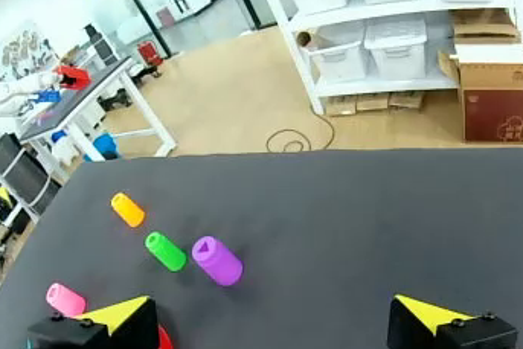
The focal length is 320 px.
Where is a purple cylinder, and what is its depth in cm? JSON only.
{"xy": [218, 262], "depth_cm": 33.3}
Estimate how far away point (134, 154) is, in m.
2.450
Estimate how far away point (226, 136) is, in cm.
208.5
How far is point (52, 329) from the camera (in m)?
0.062
